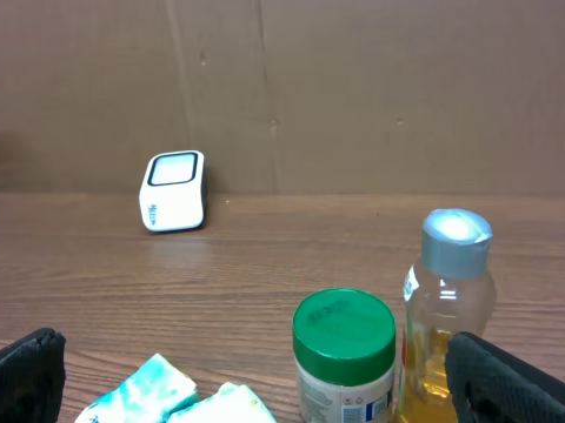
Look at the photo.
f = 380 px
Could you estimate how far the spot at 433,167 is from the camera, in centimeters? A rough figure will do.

Roughly 57 cm.

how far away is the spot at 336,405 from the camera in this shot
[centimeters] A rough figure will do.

Roughly 24 cm.

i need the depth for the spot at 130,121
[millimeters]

Roughly 661 mm.

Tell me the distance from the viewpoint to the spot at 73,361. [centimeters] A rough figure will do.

Roughly 34 cm.

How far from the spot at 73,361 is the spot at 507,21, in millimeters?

Roughly 612 mm.

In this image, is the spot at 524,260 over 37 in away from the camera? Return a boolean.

False

